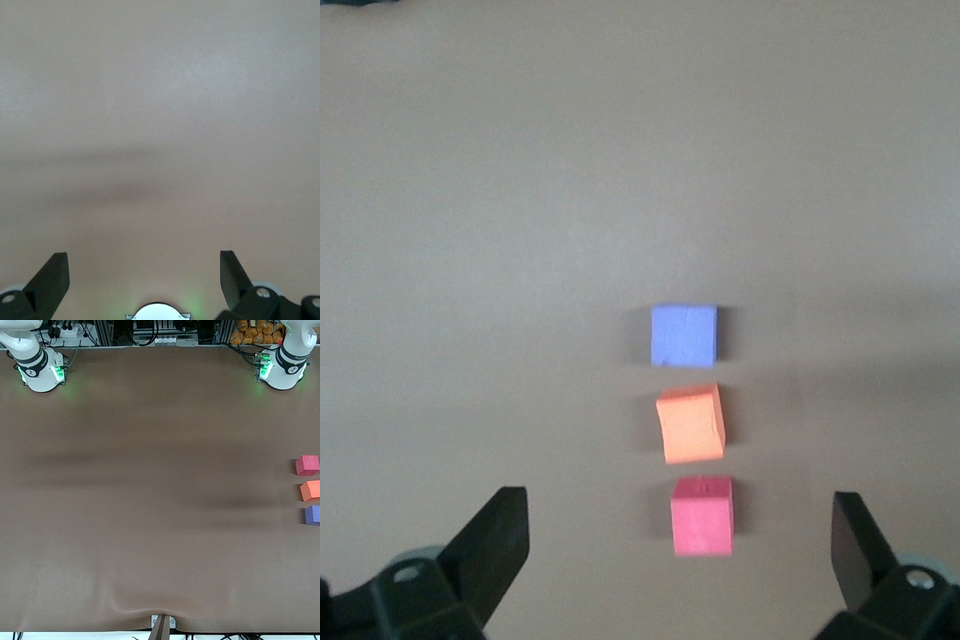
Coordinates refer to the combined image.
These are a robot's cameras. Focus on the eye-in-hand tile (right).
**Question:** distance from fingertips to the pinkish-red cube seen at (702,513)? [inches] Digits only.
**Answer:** 15.1

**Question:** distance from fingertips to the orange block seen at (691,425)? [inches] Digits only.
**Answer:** 14.0

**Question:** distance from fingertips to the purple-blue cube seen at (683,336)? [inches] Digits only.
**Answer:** 13.8

